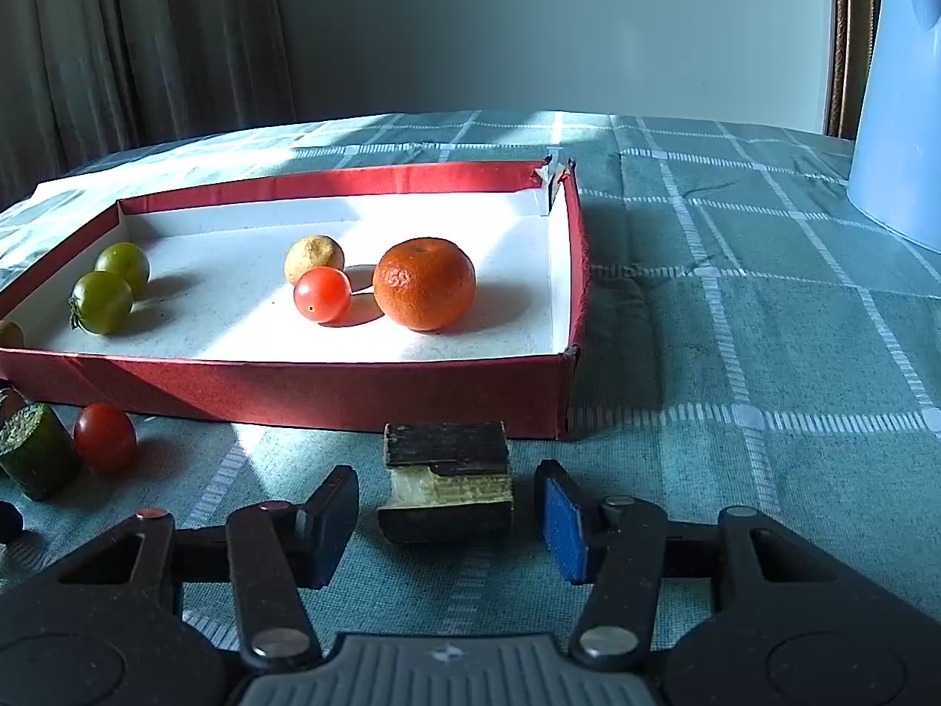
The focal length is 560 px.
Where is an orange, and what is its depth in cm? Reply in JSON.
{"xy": [424, 283], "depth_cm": 22.8}
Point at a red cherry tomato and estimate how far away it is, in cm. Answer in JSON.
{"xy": [321, 293], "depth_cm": 24.3}
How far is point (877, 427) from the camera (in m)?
0.165
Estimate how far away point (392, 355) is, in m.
0.232
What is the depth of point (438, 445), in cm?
13.3
